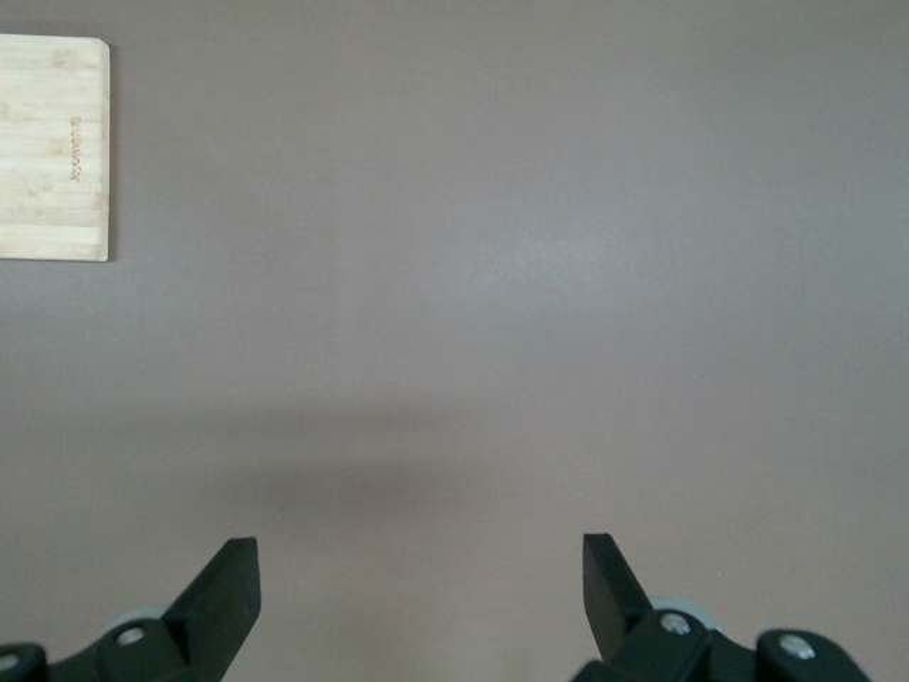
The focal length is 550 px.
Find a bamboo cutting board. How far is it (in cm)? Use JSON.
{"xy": [54, 78], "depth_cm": 59.6}
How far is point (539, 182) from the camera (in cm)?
61.0
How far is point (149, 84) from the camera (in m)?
0.61
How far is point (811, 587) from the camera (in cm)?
62.7
